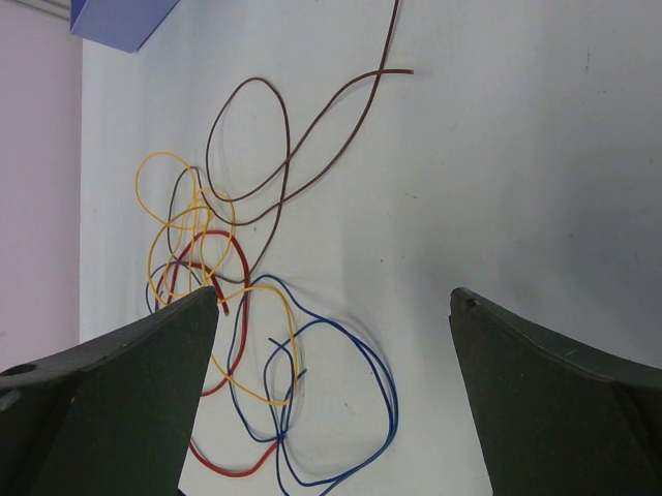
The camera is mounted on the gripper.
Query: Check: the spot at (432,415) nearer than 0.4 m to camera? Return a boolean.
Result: True
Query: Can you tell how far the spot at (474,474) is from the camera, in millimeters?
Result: Around 176 mm
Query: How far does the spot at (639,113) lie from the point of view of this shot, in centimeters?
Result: Around 13.6 cm
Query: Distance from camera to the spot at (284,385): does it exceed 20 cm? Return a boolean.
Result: True
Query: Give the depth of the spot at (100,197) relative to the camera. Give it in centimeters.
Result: Around 62.6 cm
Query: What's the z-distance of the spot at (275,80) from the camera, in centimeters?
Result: Around 29.1 cm
